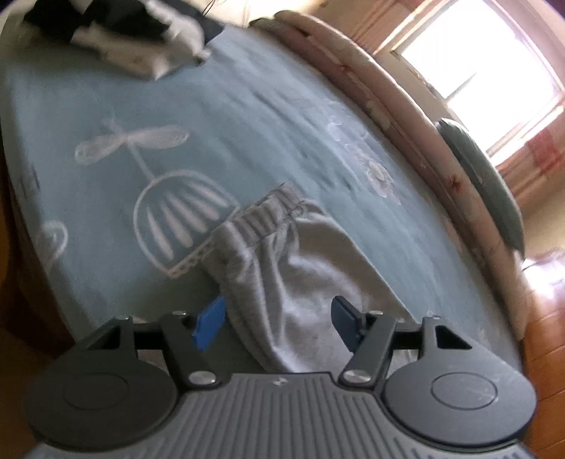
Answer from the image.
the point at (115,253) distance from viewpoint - 15.4 cm
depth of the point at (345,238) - 27.1 cm
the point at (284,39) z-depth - 83.4 cm
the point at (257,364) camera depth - 17.1 cm
